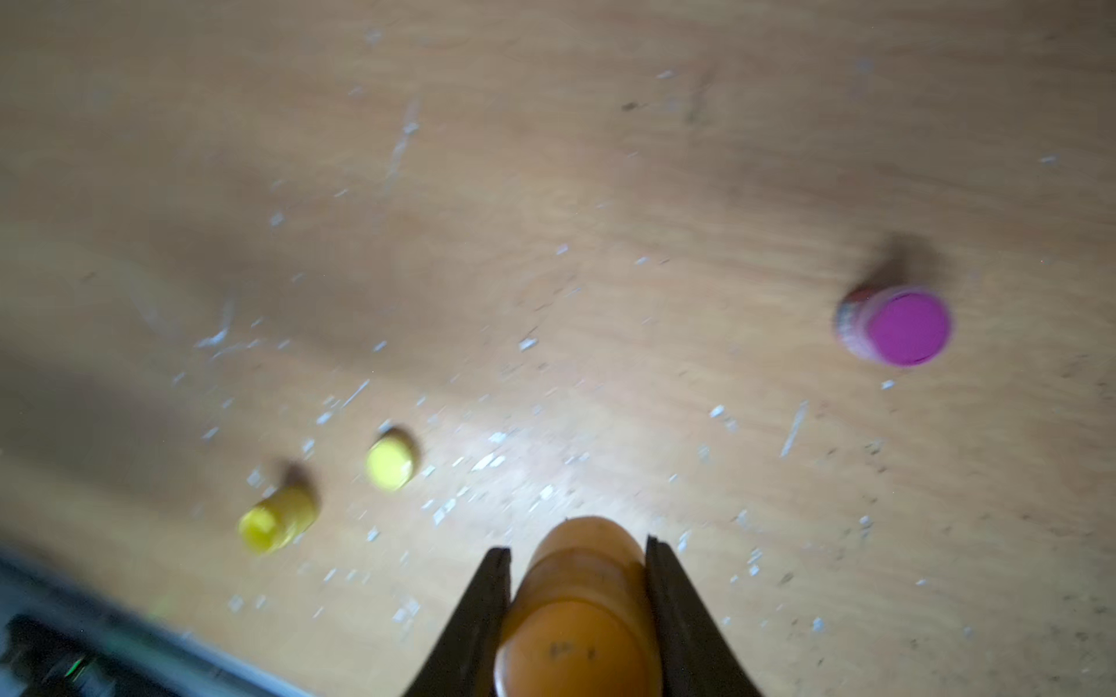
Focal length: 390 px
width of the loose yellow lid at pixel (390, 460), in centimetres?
3.7

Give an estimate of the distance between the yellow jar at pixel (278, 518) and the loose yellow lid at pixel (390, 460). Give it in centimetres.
8.6

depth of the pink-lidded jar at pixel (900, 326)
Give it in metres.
0.169

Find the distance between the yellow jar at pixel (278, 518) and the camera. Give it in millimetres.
265

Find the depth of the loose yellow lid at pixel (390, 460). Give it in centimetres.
26.2

